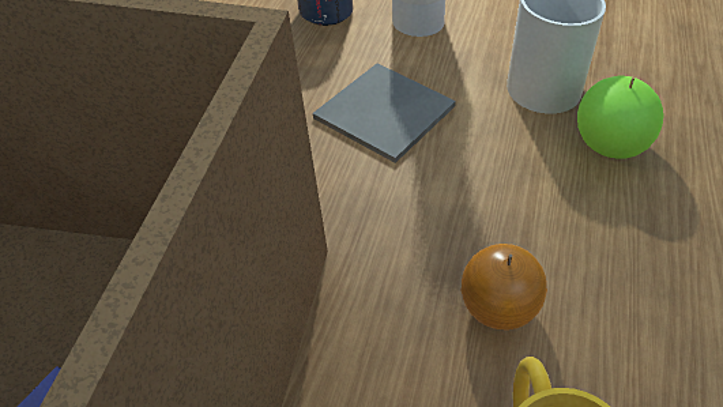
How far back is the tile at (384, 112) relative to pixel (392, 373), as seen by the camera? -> 17 centimeters.
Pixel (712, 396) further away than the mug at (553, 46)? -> No.
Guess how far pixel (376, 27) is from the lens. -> 70 centimeters.
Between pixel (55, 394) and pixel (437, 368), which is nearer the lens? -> Pixel (55, 394).
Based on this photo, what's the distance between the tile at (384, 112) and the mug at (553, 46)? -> 17 centimeters.
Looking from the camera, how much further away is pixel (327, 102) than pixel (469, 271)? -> 18 centimeters.
